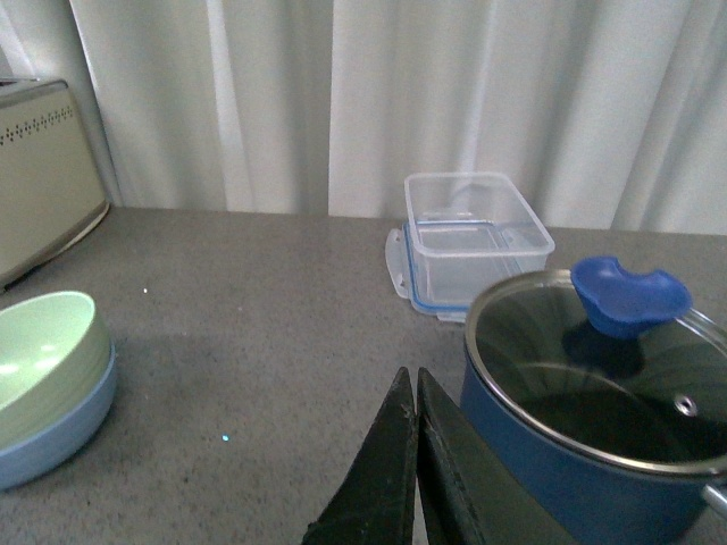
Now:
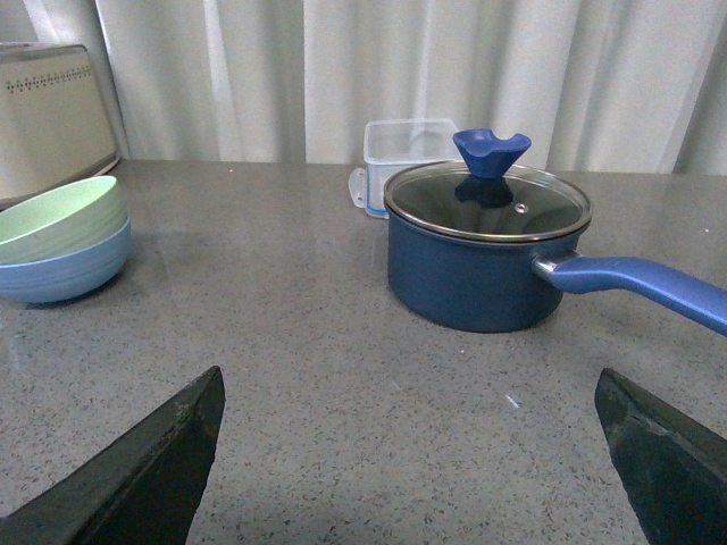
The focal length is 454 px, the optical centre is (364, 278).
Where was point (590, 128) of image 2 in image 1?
[665, 182]
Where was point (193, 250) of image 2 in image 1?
[199, 370]
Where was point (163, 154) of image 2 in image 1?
[160, 201]
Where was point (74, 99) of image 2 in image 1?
[51, 148]
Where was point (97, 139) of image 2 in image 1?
[81, 190]
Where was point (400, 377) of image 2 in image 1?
out of view
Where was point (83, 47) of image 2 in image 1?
[64, 82]
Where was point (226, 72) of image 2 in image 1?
[236, 111]
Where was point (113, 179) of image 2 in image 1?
[91, 305]
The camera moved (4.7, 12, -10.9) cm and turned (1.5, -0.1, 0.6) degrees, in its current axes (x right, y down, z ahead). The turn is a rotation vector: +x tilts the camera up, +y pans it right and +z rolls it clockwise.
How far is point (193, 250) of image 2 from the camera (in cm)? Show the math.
In image 1: (199, 370)
Lens distortion: small
With the camera's turn undone = (199, 370) rotated by (-1.5, 0.1, -0.6) degrees = (200, 384)
Disparity in y = 384 - 250 = 134 px
Pixels from centre = 384 - 278 = 106 px
Depth = (focal length * move down - pixels from centre * move ahead) / disparity = (454 * 12 - 106 * (-10.9)) / 134 = (5448 - (-1155.4)) / 134 = 6603.4 / 134 = 49.3 cm
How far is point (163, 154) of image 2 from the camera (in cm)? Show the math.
In image 1: (160, 201)
Lens distortion: small
With the camera's turn undone = (160, 201) rotated by (-1.5, 0.1, -0.6) degrees = (161, 215)
Disparity in y = 215 - 154 = 61 px
Pixels from centre = 215 - 278 = -63 px
Depth = (focal length * move down - pixels from centre * move ahead) / disparity = (454 * 12 - (-63) * (-10.9)) / 61 = (5448 - 686.7) / 61 = 4761.3 / 61 = 78.1 cm
